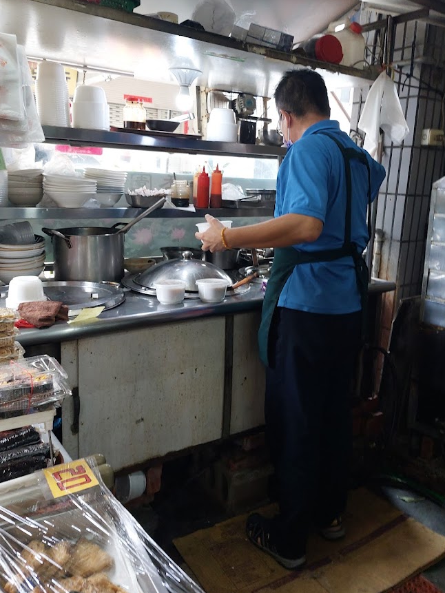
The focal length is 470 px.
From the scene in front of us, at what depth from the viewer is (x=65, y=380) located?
1.27 metres

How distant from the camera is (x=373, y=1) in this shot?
8.63ft

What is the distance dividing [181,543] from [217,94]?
9.11 ft

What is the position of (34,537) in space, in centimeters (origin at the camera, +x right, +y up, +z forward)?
(-37, -47, 95)

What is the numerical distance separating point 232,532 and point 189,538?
21 centimetres

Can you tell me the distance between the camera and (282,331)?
206cm

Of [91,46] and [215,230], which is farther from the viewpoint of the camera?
[91,46]

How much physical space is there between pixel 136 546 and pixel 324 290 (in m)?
1.31

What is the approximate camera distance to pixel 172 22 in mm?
2092

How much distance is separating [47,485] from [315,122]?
171 centimetres

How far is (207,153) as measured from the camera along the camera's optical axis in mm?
3126

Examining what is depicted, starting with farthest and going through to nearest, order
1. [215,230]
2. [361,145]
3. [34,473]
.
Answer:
[361,145] > [215,230] > [34,473]

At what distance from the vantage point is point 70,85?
2.92 meters

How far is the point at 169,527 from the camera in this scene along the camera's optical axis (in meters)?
2.47

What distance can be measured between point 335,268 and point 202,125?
1847mm

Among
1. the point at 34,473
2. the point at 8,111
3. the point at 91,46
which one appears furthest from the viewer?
the point at 91,46

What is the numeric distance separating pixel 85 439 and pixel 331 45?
2.42 m

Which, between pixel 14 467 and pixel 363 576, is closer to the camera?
pixel 14 467

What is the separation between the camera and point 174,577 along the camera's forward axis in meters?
0.87

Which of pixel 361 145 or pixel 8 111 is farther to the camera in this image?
pixel 361 145

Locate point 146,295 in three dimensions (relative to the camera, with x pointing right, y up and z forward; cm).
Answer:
(-39, 1, 241)

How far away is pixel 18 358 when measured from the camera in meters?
1.43

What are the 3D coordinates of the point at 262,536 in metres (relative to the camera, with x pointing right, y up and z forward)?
(0.19, -1.13, 2.27)
